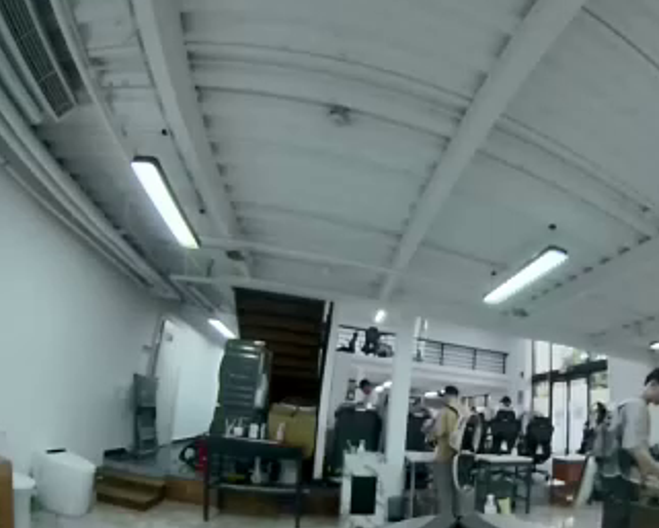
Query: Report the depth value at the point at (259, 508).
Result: 2.99 m
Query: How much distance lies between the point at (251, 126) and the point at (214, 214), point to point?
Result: 0.95 m
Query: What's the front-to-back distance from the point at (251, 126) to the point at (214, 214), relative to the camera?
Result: 0.68 m
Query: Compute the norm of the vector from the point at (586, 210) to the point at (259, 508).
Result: 4.45 m
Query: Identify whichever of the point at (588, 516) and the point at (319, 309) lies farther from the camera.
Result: The point at (319, 309)
